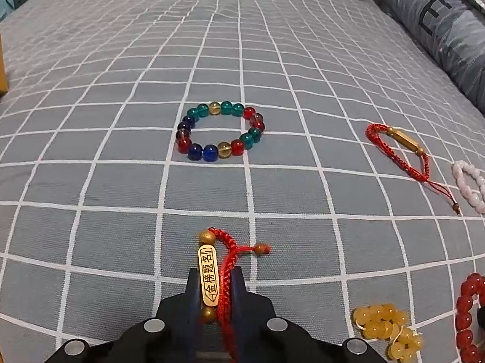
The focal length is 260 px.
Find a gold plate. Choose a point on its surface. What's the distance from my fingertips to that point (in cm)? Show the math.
Where the fingertips would meet: pixel (213, 284), depth ≈ 13.1 cm
Gold plate: pixel (207, 261), depth ≈ 12.0 cm
Ahead = object depth - fingertip depth = 12.0 - 13.1 = -1.1 cm
Right of the fingertips ≈ -0.3 cm
Down from the fingertips ≈ -1.4 cm
Straight-line distance = √(ahead² + right² + down²) = √((-1.1)² + (-0.3)² + (-1.4)²) = 1.8 cm
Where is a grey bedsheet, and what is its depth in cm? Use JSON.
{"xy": [88, 184], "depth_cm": 14.8}
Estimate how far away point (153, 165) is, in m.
0.158
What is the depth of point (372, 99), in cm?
23.7
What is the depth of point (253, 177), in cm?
15.6
